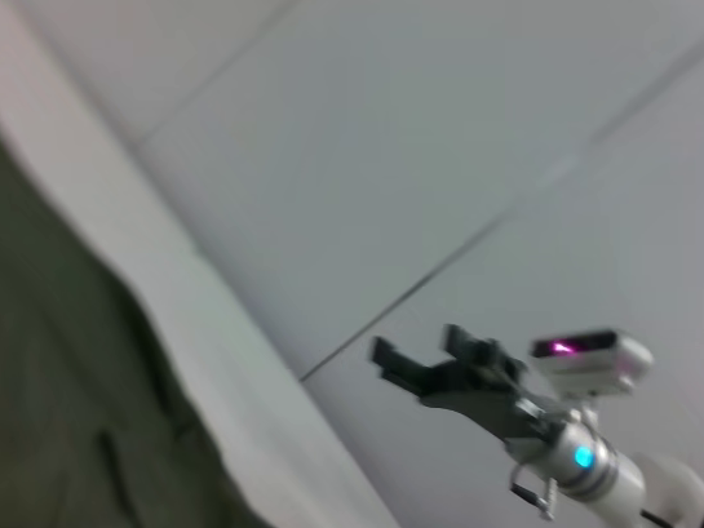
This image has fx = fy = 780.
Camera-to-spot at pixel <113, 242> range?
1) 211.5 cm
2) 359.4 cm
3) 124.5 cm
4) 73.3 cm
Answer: 4) 73.3 cm
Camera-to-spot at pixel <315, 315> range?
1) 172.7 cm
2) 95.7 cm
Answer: 2) 95.7 cm
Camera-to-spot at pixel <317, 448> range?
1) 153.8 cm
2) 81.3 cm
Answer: 2) 81.3 cm
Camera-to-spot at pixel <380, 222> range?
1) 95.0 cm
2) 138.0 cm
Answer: 1) 95.0 cm
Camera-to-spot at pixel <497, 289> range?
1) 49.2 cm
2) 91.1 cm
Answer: 2) 91.1 cm
